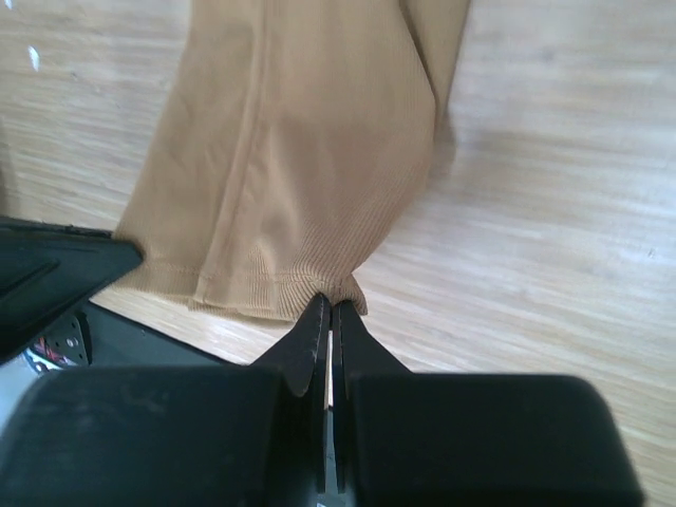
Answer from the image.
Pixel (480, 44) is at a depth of 18.6 cm.
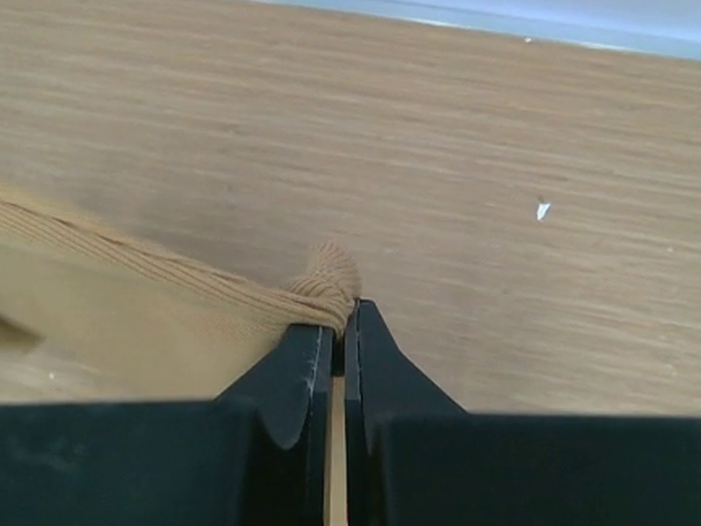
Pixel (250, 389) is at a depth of 9.1 cm.
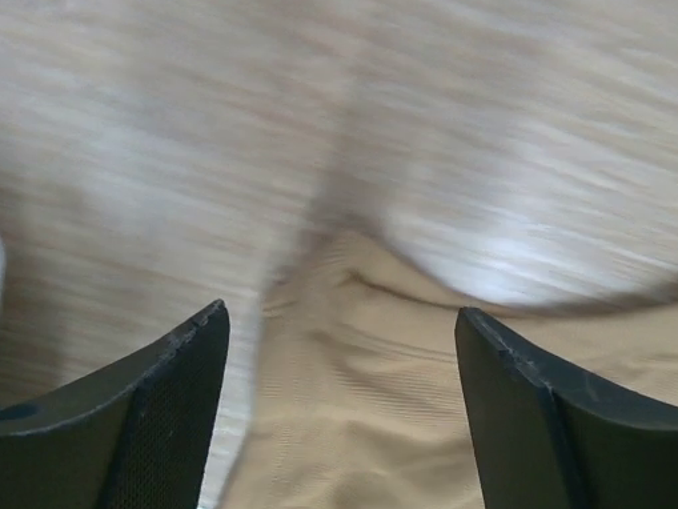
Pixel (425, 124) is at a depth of 18.4 cm.
